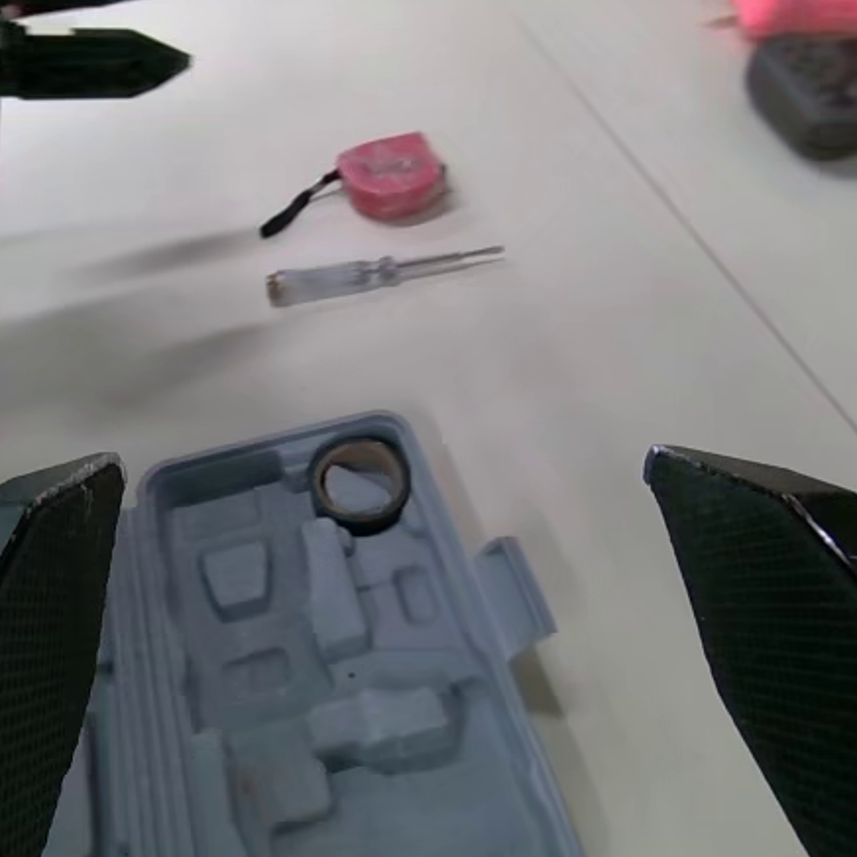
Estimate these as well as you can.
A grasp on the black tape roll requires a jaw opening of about 4 centimetres.
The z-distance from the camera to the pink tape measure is 45 centimetres.
